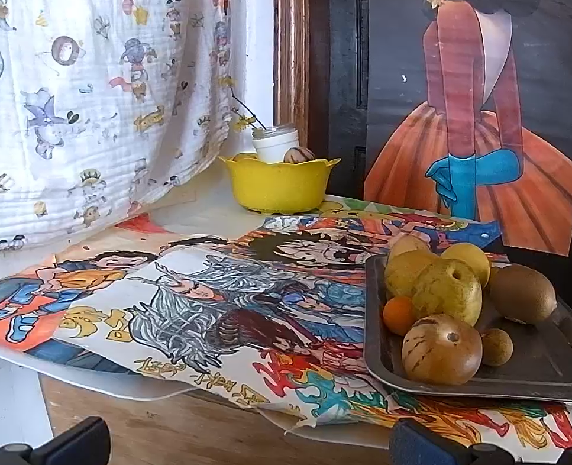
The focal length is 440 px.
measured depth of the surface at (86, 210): 459 mm
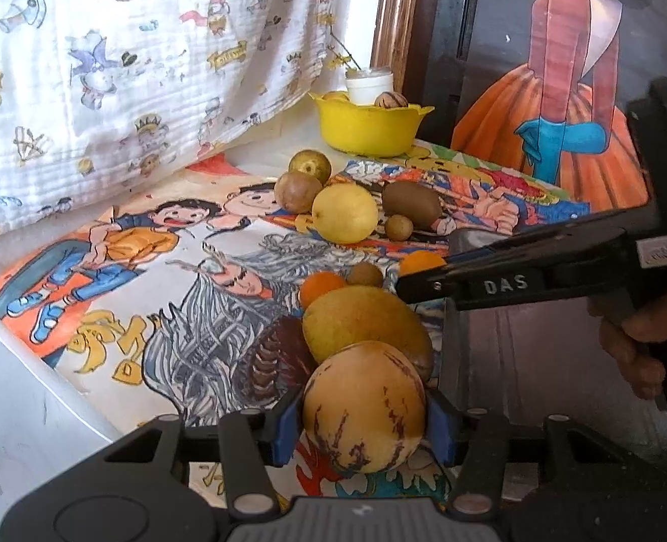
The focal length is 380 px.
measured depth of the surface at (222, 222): 363 mm
